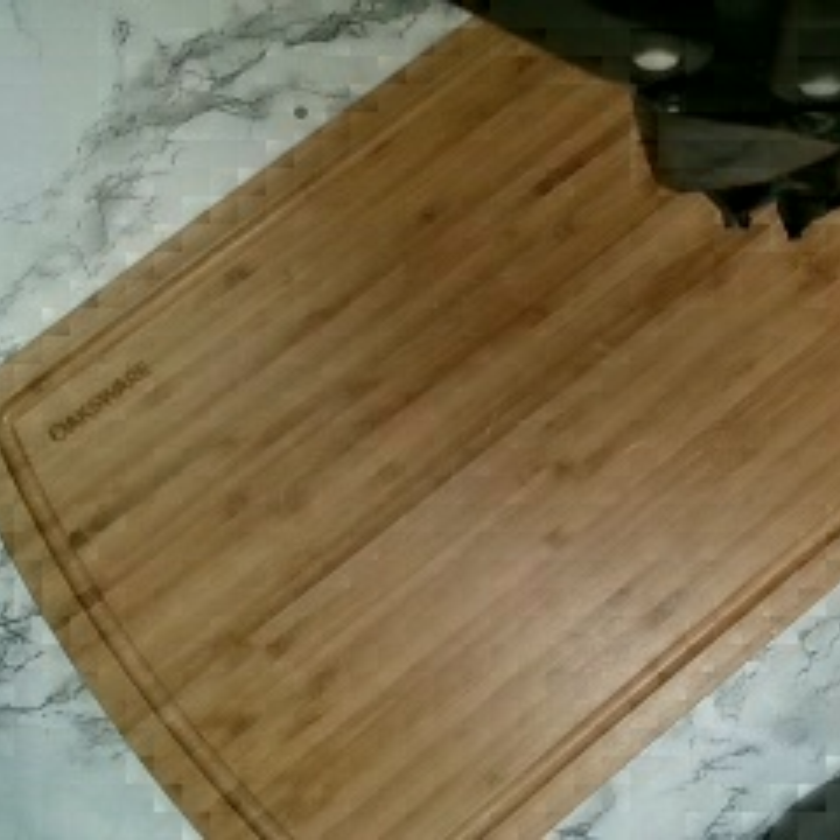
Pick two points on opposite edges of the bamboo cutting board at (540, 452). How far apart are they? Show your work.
True span ≈ 29.5 cm
Endpoints: (308, 142), (715, 685)
Apparent span = √((715 - 308)² + (685 - 142)²) = 679 px
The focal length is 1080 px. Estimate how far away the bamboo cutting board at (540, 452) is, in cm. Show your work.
Depth = focal length × true span / apparent span = 1080 × 29.5 / 679 = 46.9 cm
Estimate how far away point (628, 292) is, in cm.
46.8
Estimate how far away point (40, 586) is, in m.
0.45
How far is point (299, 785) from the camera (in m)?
0.44
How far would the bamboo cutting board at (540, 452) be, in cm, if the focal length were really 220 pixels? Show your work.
Depth = focal length × true span / apparent span = 220 × 29.5 / 679 = 9.6 cm
